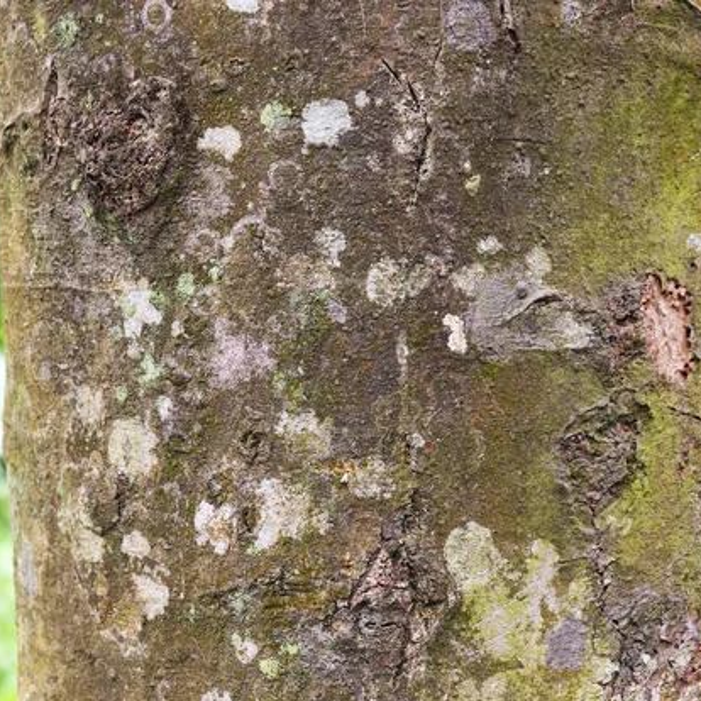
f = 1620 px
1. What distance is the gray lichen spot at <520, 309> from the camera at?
57.7cm
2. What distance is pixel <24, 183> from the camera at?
61.9cm
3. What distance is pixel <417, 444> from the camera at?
57.1cm
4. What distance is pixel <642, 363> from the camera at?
59.5cm
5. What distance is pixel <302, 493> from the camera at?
57.3cm
